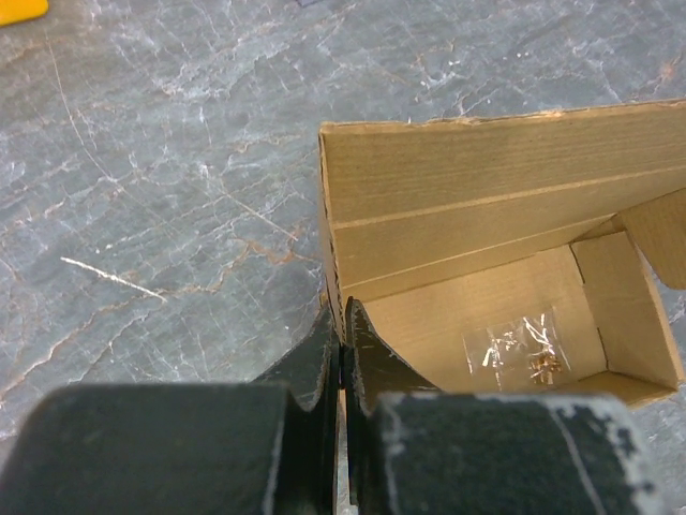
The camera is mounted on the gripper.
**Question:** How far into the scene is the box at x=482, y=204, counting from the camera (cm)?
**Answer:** About 15.1cm.

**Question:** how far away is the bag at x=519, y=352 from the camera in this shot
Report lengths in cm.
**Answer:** About 26.6cm.

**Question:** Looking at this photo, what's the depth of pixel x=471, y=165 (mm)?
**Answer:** About 117mm.

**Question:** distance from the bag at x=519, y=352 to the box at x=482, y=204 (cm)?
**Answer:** About 15.2cm.

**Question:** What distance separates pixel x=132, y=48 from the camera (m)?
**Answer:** About 0.296m.

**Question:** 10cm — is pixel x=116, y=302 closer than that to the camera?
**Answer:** No.

